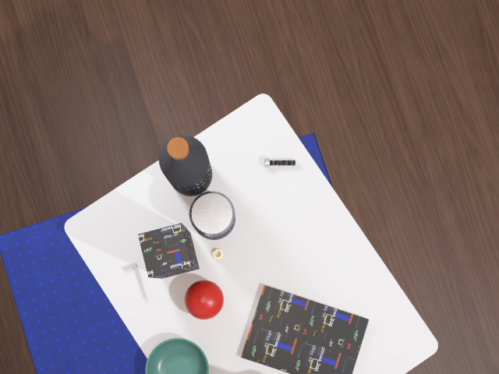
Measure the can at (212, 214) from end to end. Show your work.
Actual size ~ 7.7 cm
Edge pixels: (196, 198), (229, 231)
Size in the image = sqrt((229 - 196)**2 + (231 - 198)**2) = 47 px
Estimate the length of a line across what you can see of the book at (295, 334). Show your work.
Actual size ~ 18.6 cm
Edge pixels: (253, 321), (357, 355)
Size in the image = sqrt((357 - 253)**2 + (355 - 321)**2) = 109 px
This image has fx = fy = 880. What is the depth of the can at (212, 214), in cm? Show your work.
Depth = focal length * actual size / size in the image = 880 * 7.7 / 47 = 144.2 cm
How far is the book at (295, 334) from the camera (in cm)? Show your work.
Depth = focal length * actual size / size in the image = 880 * 18.6 / 109 = 150.2 cm
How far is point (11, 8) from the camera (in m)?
2.454
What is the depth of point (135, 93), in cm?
242.8
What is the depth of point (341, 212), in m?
1.534
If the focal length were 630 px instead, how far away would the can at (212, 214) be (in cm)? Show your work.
Depth = focal length * actual size / size in the image = 630 * 7.7 / 47 = 103.2 cm
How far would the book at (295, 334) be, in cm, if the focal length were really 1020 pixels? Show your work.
Depth = focal length * actual size / size in the image = 1020 * 18.6 / 109 = 174.1 cm
